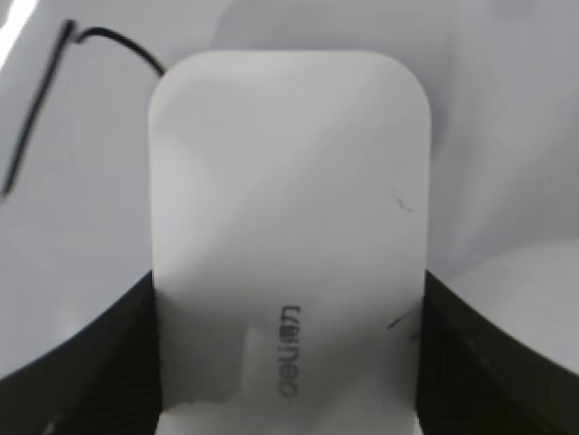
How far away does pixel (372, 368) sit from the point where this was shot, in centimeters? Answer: 10.0cm.
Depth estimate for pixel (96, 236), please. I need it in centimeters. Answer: 13.9cm.
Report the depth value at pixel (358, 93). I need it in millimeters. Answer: 93mm.
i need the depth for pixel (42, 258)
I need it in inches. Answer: 5.5in.
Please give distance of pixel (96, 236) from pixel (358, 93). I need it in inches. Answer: 3.7in.
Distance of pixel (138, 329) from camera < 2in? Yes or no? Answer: No.
